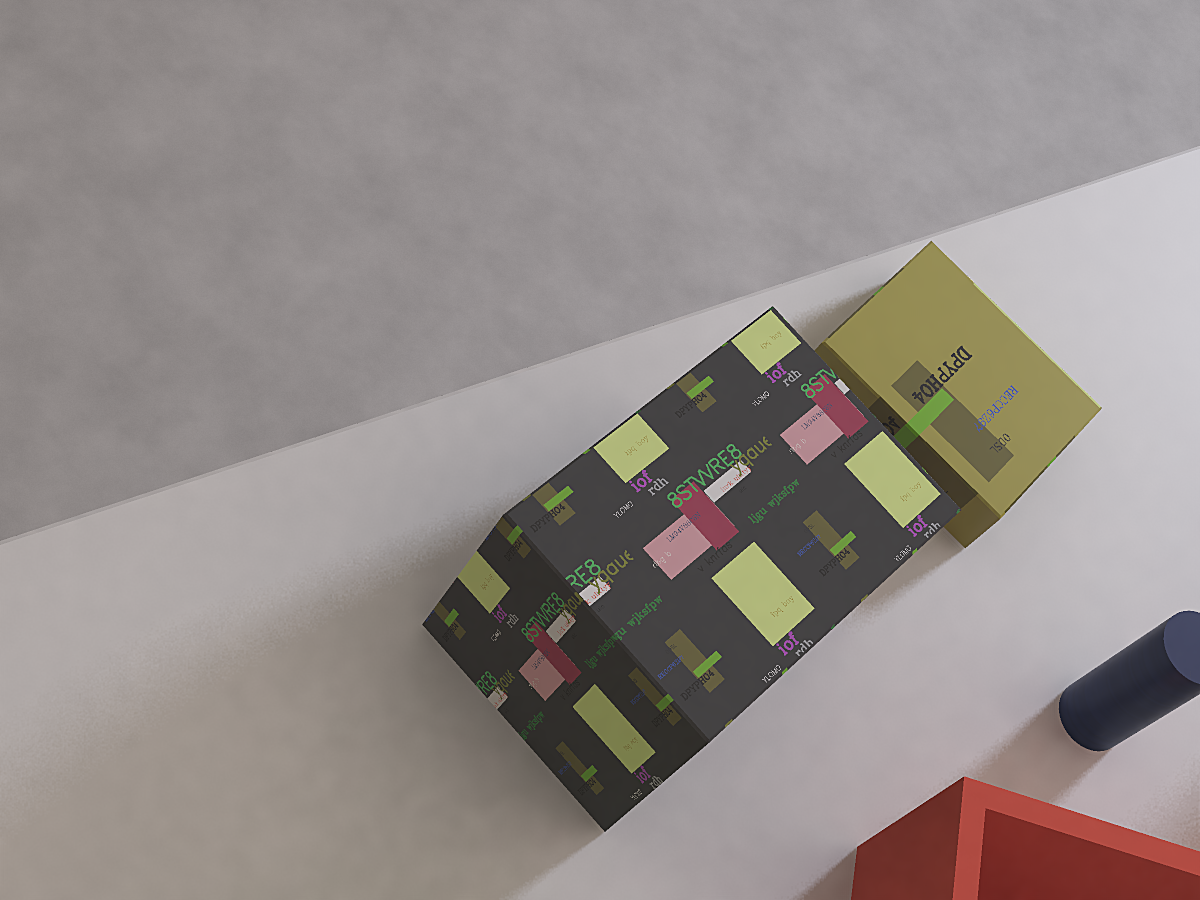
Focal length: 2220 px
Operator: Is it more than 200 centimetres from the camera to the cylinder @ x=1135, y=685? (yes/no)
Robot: no
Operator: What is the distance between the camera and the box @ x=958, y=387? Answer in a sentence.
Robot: The range from the camera to the box @ x=958, y=387 is 80.9 centimetres.
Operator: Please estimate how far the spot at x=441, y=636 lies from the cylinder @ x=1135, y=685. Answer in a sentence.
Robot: From the spot at x=441, y=636 to the cylinder @ x=1135, y=685 it is 23.6 centimetres.
